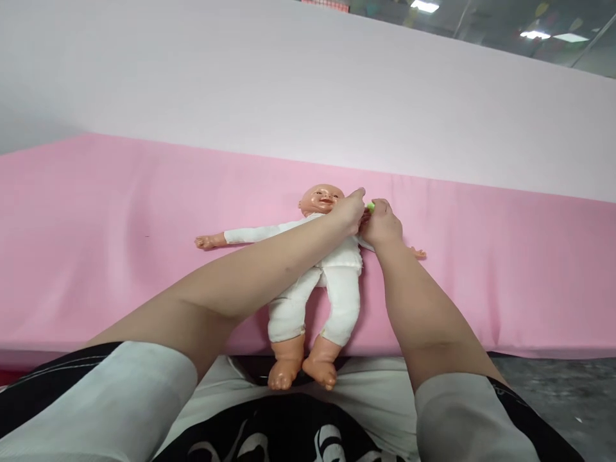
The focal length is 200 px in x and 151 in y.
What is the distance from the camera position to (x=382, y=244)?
0.38 meters

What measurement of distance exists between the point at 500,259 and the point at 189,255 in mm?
739

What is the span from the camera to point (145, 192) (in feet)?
2.17

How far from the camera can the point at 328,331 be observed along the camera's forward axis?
0.935ft

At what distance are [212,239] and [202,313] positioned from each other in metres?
0.27

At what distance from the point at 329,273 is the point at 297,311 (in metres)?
0.09

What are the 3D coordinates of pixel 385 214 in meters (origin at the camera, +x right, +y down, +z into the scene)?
(0.173, -0.050, 0.416)

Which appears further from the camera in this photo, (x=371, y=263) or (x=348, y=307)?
(x=371, y=263)

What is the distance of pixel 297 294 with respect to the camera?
31.9 centimetres

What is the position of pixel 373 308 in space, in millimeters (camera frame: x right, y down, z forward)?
(120, 186, 344)

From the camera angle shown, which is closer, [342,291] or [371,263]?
[342,291]

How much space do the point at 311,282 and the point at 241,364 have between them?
16.27 inches

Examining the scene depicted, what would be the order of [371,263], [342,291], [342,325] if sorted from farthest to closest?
[371,263]
[342,291]
[342,325]

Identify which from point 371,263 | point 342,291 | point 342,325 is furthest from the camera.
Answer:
point 371,263

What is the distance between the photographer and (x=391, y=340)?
0.977 ft

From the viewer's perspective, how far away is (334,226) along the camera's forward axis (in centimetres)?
32.6

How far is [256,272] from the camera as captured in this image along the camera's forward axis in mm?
273

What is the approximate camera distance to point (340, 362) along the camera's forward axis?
53.8cm

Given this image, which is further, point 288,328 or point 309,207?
point 309,207

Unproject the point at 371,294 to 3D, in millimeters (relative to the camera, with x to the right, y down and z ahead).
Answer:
(124, 161, 368)

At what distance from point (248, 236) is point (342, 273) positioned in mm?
242

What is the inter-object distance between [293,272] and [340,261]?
3.97 inches

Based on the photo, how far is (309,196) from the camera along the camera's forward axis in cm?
47.2
